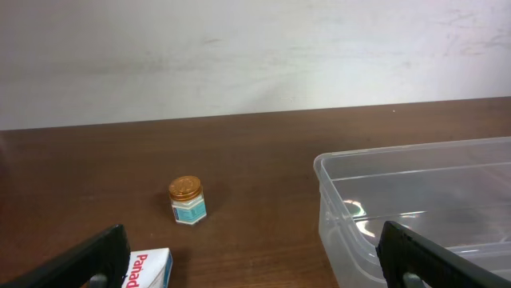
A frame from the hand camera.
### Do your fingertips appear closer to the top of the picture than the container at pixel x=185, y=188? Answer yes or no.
no

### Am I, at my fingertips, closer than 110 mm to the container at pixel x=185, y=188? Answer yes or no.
no

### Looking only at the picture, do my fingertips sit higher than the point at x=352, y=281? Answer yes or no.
yes

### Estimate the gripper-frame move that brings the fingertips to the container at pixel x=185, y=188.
left: 84 mm, down: 110 mm and forward: 183 mm

